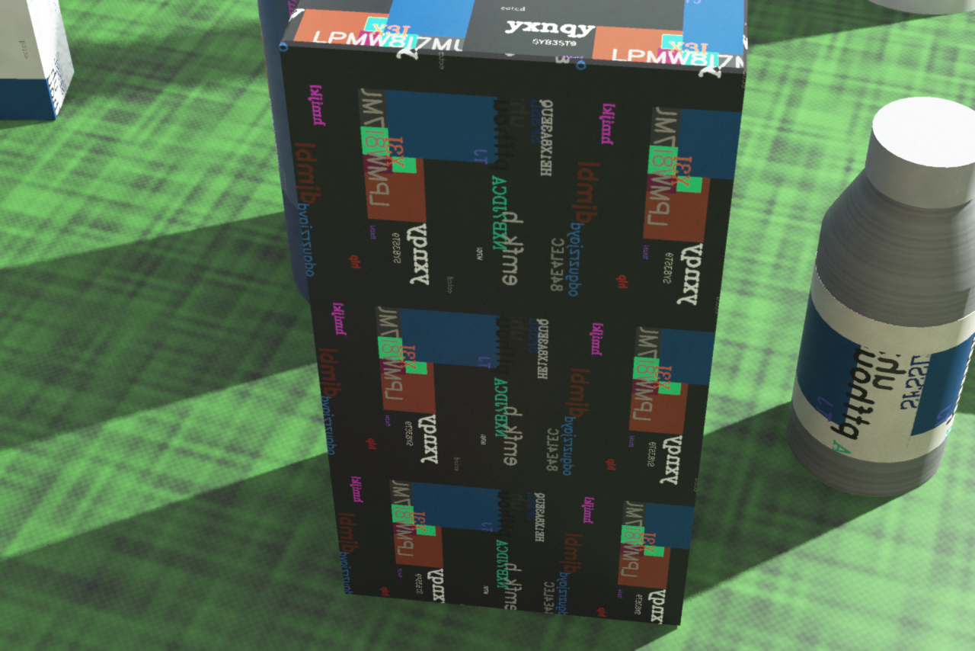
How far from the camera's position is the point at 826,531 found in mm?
446

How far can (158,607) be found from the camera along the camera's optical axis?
0.430 m

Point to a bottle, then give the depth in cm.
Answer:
(890, 307), 40.7 cm

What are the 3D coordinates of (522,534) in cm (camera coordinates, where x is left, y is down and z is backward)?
(-0.9, 5.4, -40.4)

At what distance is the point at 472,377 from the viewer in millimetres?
368

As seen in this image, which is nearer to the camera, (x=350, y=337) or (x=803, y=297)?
(x=350, y=337)

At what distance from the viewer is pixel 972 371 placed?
1.617 ft

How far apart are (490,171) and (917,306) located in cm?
13.8

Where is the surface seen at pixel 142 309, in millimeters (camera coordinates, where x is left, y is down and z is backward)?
(114, -5, -519)

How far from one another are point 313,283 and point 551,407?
6.4cm

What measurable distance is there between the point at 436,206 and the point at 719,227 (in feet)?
0.196

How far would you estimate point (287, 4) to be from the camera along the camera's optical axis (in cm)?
43.6

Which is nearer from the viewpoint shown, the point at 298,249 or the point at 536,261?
the point at 536,261

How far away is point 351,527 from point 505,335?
0.277 feet

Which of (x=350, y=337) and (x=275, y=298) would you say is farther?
(x=275, y=298)

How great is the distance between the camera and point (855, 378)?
0.428 meters

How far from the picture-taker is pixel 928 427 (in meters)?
0.439

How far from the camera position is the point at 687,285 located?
1.115 ft
